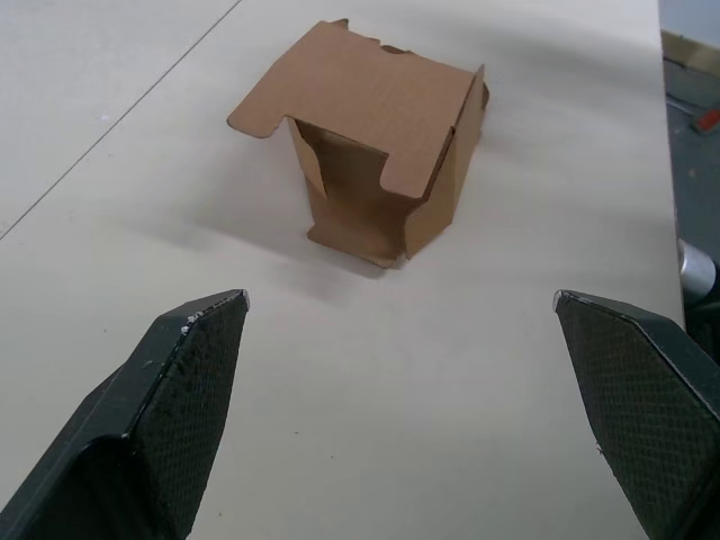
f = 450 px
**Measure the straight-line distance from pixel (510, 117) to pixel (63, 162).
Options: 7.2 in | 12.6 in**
12.6 in

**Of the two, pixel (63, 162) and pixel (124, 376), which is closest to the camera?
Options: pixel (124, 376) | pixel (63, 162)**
pixel (124, 376)

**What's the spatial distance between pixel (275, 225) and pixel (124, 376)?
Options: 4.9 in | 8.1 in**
8.1 in

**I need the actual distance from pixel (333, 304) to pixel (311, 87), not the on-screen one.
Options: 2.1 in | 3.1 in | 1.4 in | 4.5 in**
4.5 in

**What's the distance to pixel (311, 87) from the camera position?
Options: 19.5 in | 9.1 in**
9.1 in

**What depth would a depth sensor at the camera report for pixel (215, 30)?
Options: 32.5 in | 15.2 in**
15.2 in

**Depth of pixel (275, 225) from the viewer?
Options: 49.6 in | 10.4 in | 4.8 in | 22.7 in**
10.4 in

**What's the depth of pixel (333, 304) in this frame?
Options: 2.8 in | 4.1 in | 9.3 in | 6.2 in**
9.3 in

